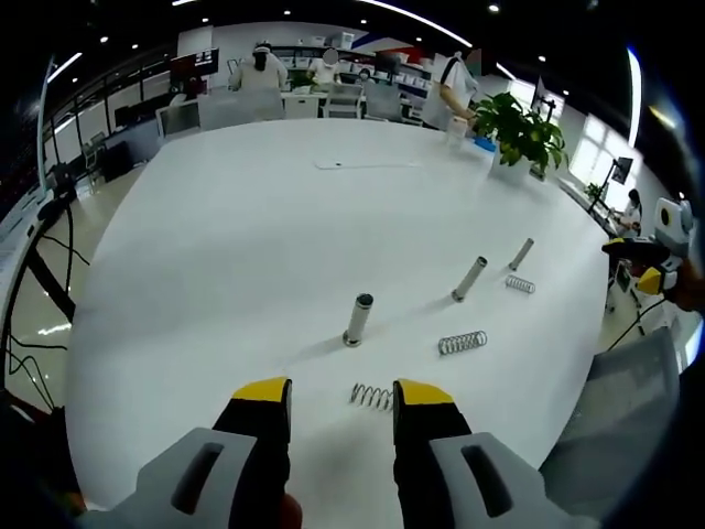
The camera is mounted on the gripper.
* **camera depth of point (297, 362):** 17.6 centimetres.
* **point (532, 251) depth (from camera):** 34.6 centimetres.
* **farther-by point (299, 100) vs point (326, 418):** 198.8 centimetres.
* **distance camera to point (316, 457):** 12.6 centimetres.
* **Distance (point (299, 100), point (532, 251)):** 282.6 centimetres.
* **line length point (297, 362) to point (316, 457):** 7.9 centimetres.
